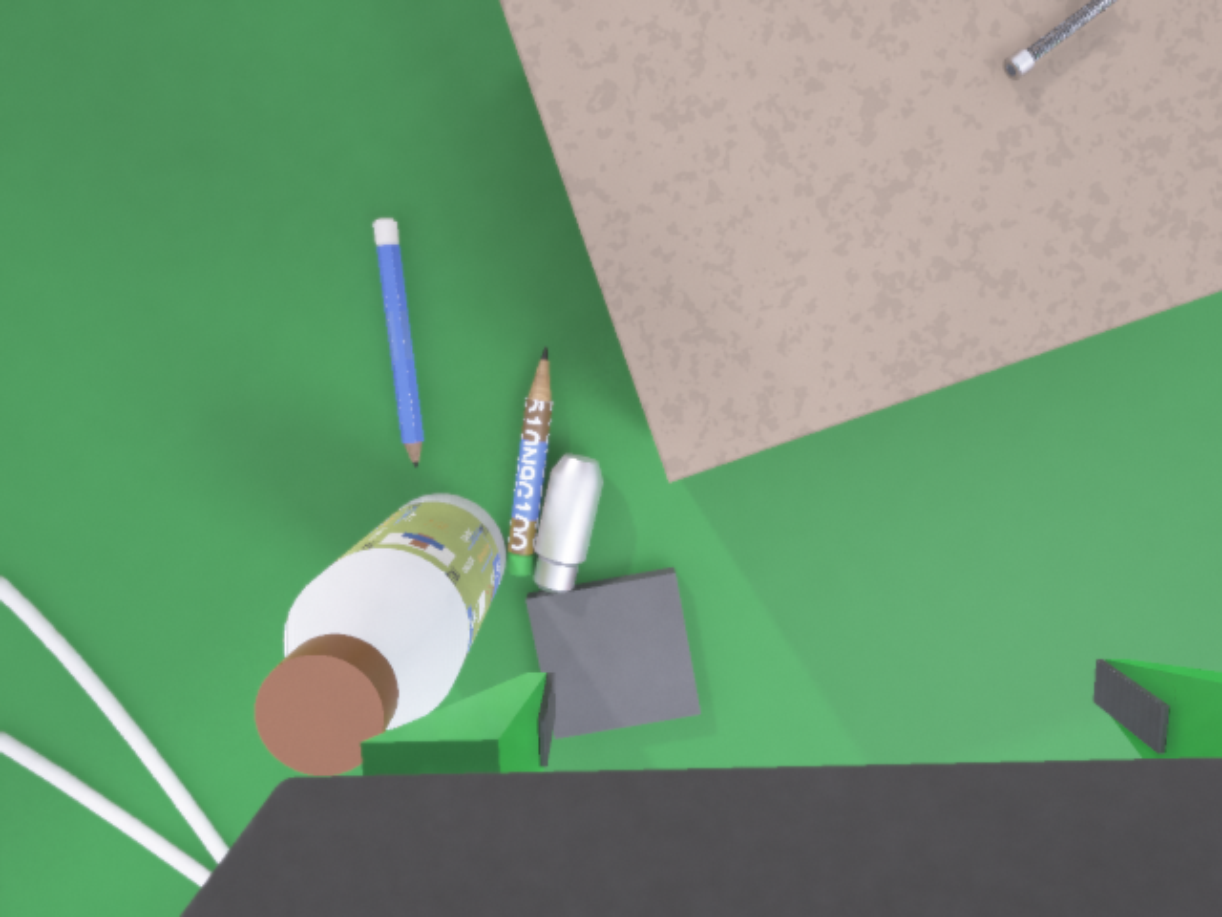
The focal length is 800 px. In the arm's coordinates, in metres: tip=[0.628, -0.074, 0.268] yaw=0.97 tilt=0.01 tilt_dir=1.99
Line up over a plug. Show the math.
Plug: pixel (568, 522)
Going straight down, the gripper lands at: (710, 492)
Offset right in the picture ≈ -0.055 m
Offset up in the picture ≈ -0.006 m
Picture right, in the arm's axes = (cos(yaw), sin(yaw)) = (cos(0.97), sin(0.97)) = (0.565, 0.825)
Picture up, in the arm's axes = (-sin(yaw), cos(yaw)) = (-0.825, 0.565)
Move = offset right · picture right + offset up · picture up = -0.055 · (0.565, 0.825) + (-0.006) · (-0.825, 0.565) = (-0.026, -0.049) m
Goal = tip + move = (0.628, -0.074) + (-0.026, -0.049) = (0.602, -0.123) m
Length of the move = √((-0.026)² + (-0.049)²) = 0.055 m
Already lined up (within 0.02 m)? 0.055 ≥ 0.02, so no
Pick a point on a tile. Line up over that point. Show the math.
Tile: pixel (615, 652)
Going straight down, the gripper lands at: (710, 492)
Offset right in the picture ≈ -0.039 m
Offset up in the picture ≈ -0.062 m
Picture right, in the arm's axes = (cos(yaw), sin(yaw)) = (cos(0.97), sin(0.97)) = (0.565, 0.825)
Picture up, in the arm's axes = (-sin(yaw), cos(yaw)) = (-0.825, 0.565)
Move = offset right · picture right + offset up · picture up = -0.039 · (0.565, 0.825) + (-0.062) · (-0.825, 0.565) = (0.029, -0.067) m
Goal = tip + move = (0.628, -0.074) + (0.029, -0.067) = (0.657, -0.141) m
Length of the move = √(0.029² + (-0.067)²) = 0.073 m
Already lined up (within 0.02 m)? 0.073 ≥ 0.02, so no
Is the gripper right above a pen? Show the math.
Pen: pixel (529, 472)
Going straight down, the gripper lands at: (710, 492)
Offset right in the picture ≈ -0.069 m
Offset up in the picture ≈ 0.011 m
Picture right, in the arm's axes = (cos(yaw), sin(yaw)) = (cos(0.97), sin(0.97)) = (0.565, 0.825)
Picture up, in the arm's axes = (-sin(yaw), cos(yaw)) = (-0.825, 0.565)
Move = offset right · picture right + offset up · picture up = -0.069 · (0.565, 0.825) + 0.011 · (-0.825, 0.565) = (-0.048, -0.051) m
Goal = tip + move = (0.628, -0.074) + (-0.048, -0.051) = (0.580, -0.125) m
Length of the move = √((-0.048)² + (-0.051)²) = 0.070 m
Lined up (within 0.02 m)? 0.070 ≥ 0.02, so no
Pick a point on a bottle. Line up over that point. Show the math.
Bottle: pixel (380, 633)
Going straight down, the gripper lands at: (710, 492)
Offset right in the picture ≈ -0.097 m
Offset up in the picture ≈ -0.011 m
Picture right, in the arm's axes = (cos(yaw), sin(yaw)) = (cos(0.97), sin(0.97)) = (0.565, 0.825)
Picture up, in the arm's axes = (-sin(yaw), cos(yaw)) = (-0.825, 0.565)
Move = offset right · picture right + offset up · picture up = -0.097 · (0.565, 0.825) + (-0.011) · (-0.825, 0.565) = (-0.046, -0.086) m
Goal = tip + move = (0.628, -0.074) + (-0.046, -0.086) = (0.582, -0.160) m
Length of the move = √((-0.046)² + (-0.086)²) = 0.098 m
Already lined up (within 0.02 m)? 0.098 ≥ 0.02, so no
